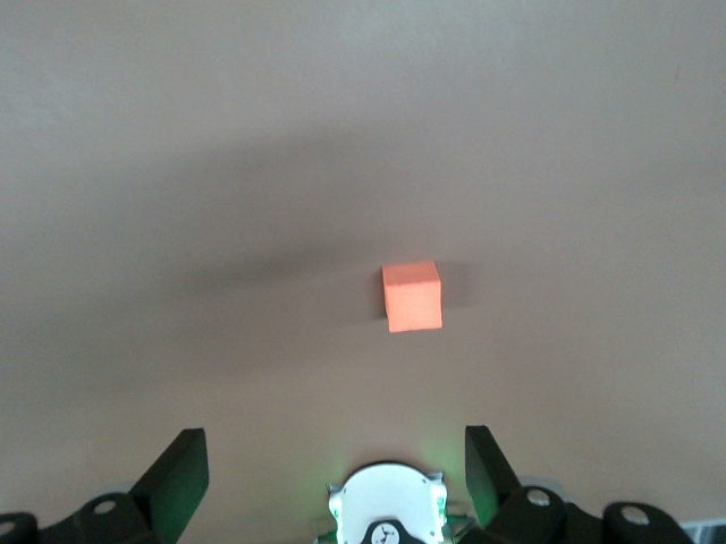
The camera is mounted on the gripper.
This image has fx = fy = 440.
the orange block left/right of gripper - Right.
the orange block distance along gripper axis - 0.330m.
